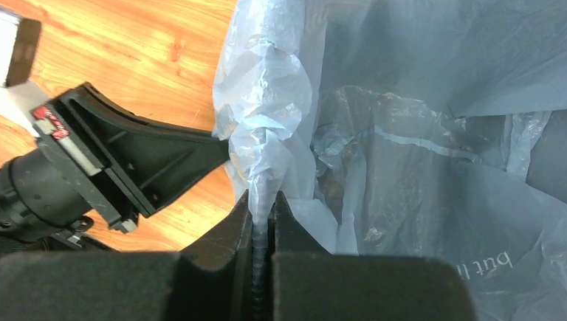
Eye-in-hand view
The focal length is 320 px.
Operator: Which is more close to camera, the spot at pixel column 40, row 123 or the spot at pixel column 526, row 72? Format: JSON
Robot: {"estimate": "spot at pixel column 40, row 123"}
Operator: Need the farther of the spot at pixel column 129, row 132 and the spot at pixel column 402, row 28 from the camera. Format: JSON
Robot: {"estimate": "spot at pixel column 402, row 28"}
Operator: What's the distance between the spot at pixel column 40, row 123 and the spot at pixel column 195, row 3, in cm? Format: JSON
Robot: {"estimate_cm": 32.3}
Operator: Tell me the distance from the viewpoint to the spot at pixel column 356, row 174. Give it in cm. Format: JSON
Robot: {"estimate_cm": 34.2}
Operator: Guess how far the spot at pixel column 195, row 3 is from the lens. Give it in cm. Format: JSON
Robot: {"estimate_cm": 43.5}
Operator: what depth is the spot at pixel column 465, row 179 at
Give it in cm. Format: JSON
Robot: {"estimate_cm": 33.7}
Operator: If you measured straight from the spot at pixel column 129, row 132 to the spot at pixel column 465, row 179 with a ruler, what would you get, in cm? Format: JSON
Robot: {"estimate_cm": 32.4}
